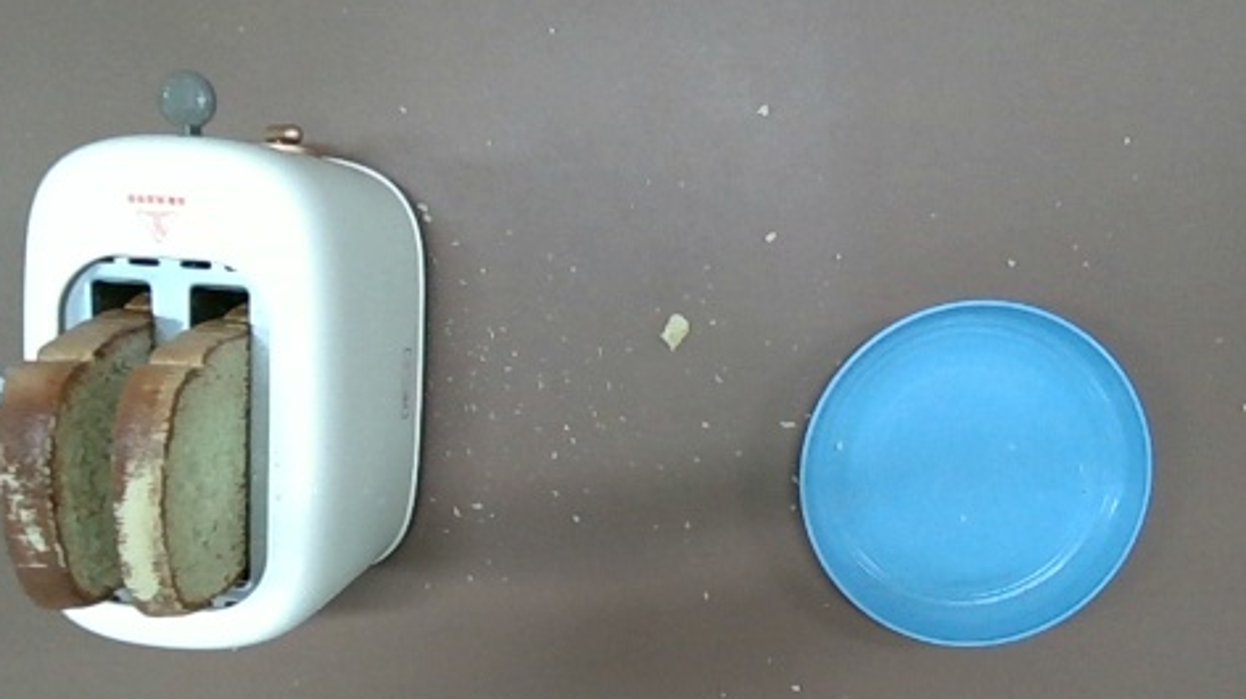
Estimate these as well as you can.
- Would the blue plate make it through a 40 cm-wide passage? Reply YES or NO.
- YES
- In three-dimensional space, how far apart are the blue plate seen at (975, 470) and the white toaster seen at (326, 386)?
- 35.8 cm
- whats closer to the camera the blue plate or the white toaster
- the white toaster
